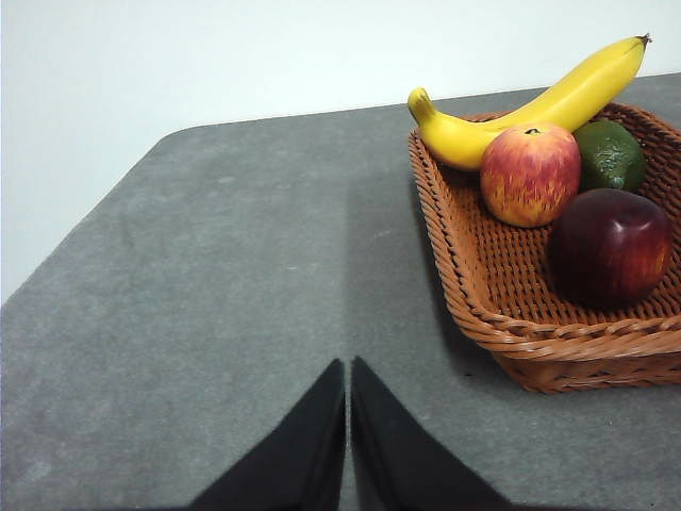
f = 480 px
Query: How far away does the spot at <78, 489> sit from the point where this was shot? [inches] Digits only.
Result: 9.2
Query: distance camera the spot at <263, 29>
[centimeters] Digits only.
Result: 64.7
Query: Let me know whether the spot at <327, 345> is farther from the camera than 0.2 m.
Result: Yep.
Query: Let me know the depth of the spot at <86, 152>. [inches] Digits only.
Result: 28.7
